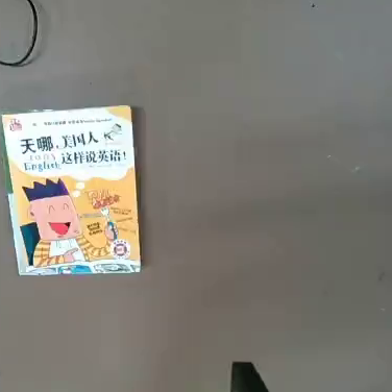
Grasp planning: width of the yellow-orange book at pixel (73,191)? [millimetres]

186 mm

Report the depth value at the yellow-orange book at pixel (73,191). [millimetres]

578 mm

